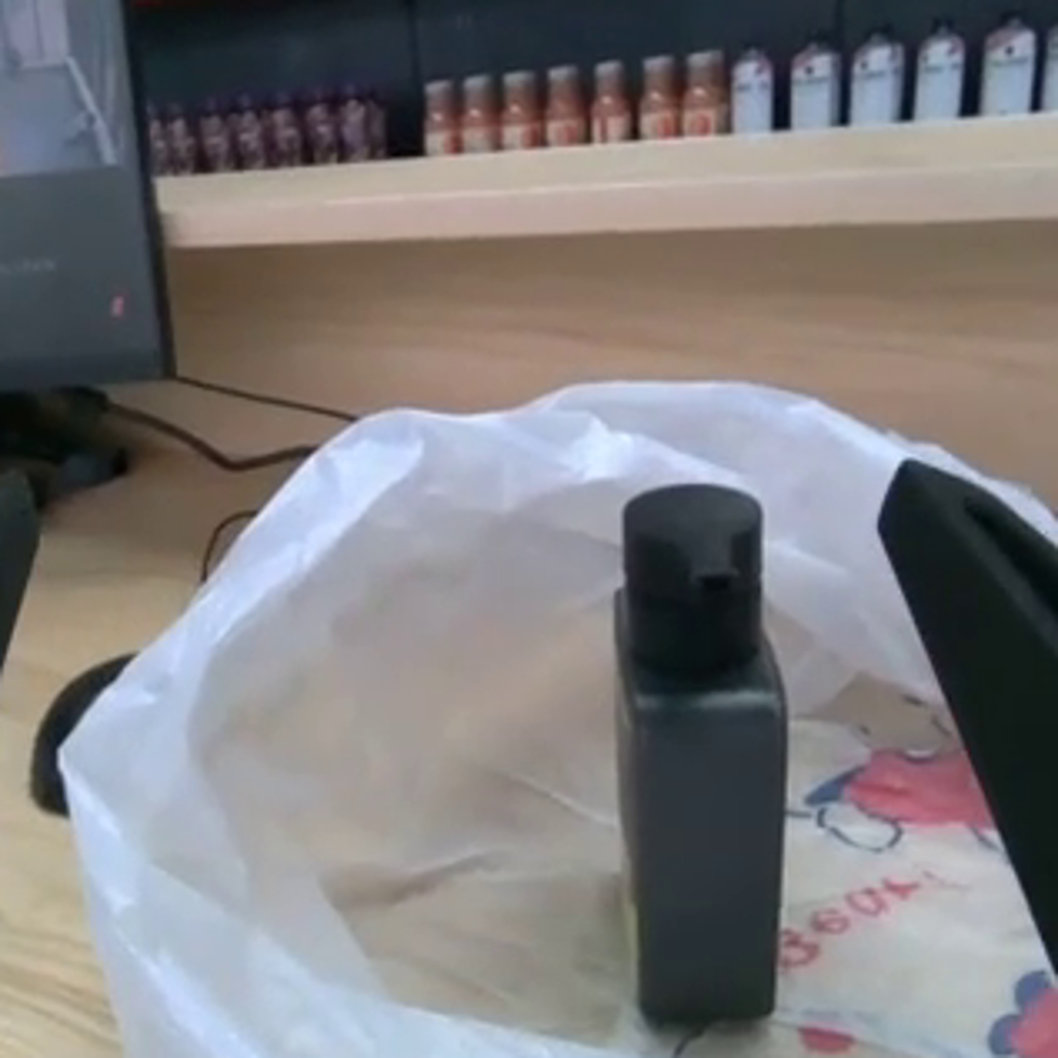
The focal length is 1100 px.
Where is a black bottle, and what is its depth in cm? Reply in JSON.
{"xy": [699, 729], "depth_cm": 24.8}
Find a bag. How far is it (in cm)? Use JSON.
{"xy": [342, 752], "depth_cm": 33.4}
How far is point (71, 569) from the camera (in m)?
0.59
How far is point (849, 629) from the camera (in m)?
0.38
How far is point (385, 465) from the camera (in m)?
0.30
